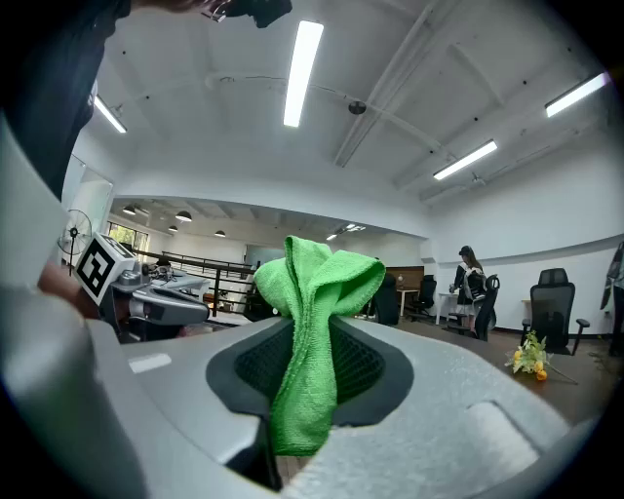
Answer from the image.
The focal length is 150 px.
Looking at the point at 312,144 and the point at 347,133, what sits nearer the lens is the point at 347,133.
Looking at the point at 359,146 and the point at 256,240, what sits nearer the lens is the point at 359,146.
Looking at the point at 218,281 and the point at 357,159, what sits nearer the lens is the point at 218,281.
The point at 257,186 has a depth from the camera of 8 feet.
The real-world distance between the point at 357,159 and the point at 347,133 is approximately 2 feet.
